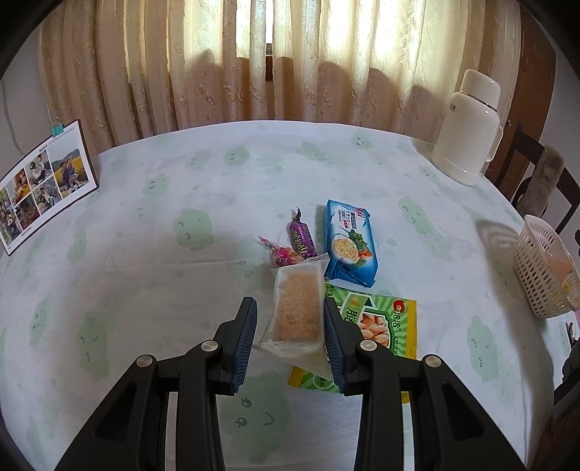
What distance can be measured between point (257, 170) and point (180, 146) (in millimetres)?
172

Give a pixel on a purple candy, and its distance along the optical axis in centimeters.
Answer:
(302, 237), 20.8 centimeters

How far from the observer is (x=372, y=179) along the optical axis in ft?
1.00

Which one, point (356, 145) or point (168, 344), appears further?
point (356, 145)

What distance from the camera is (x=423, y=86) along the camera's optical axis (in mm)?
676

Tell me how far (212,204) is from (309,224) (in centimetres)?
11.5

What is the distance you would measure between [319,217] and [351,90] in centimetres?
73.5

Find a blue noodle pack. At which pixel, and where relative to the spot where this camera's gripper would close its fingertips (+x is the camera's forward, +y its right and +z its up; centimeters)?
[350, 243], offset (6.0, 5.4, 3.7)

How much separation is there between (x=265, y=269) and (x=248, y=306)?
0.296ft

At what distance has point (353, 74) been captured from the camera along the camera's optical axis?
0.61m

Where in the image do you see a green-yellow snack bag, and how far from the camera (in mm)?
(384,322), 151 mm

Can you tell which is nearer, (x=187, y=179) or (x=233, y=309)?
(x=233, y=309)

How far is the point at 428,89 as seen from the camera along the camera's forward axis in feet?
2.23

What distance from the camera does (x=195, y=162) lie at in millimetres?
318

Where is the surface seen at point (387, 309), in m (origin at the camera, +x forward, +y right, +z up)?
(0.159, 0.077, -0.050)

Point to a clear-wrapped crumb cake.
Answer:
(299, 308)

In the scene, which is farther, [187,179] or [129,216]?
[187,179]

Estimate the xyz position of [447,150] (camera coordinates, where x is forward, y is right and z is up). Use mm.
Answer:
(336, 320, 193)

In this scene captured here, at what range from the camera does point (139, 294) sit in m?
0.17

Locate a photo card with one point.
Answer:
(44, 185)

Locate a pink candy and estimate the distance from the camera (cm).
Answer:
[283,255], 18.4 cm

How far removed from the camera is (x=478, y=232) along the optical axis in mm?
248

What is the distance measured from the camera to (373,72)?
2.157 ft
